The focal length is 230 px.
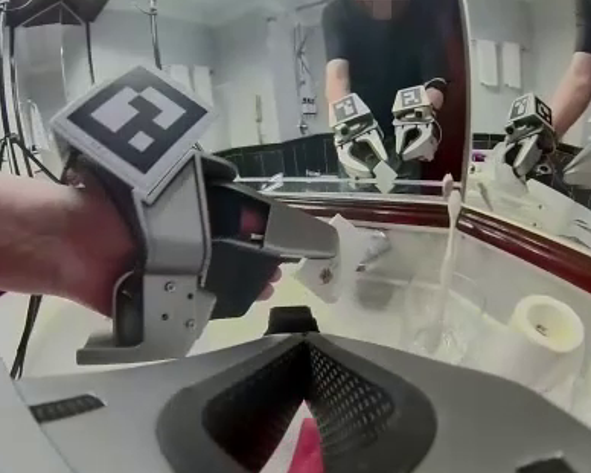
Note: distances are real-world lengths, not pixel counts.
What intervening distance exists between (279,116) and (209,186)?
197.0 centimetres

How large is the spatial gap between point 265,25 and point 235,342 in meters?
2.179

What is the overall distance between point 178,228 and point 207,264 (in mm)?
25

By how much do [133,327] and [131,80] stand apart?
14.4cm

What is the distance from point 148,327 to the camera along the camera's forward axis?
0.113m

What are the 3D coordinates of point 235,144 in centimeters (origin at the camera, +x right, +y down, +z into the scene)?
(-58.8, -87.9, 207.2)

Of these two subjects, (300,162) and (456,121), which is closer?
(456,121)

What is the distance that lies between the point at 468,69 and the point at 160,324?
363mm

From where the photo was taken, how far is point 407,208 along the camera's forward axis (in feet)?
0.939

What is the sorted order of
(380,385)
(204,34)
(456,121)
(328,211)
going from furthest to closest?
(204,34) > (328,211) > (456,121) > (380,385)

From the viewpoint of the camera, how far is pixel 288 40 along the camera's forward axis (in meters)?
1.691

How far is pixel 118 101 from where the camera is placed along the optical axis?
0.100 metres

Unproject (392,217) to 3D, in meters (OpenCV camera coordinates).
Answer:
(0.134, -0.025, 0.300)

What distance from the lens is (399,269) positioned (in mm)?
332

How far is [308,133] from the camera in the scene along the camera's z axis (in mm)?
2264

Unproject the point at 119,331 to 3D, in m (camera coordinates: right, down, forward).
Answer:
(-0.099, 0.055, 0.109)

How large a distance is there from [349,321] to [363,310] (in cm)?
2.8

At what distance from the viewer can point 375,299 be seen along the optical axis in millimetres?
323

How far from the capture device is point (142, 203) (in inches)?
4.04

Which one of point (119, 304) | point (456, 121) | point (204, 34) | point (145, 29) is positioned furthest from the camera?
point (204, 34)

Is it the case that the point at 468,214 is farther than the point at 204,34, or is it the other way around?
the point at 204,34

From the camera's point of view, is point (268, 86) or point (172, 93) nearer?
point (172, 93)

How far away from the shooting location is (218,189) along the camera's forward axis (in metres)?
0.130
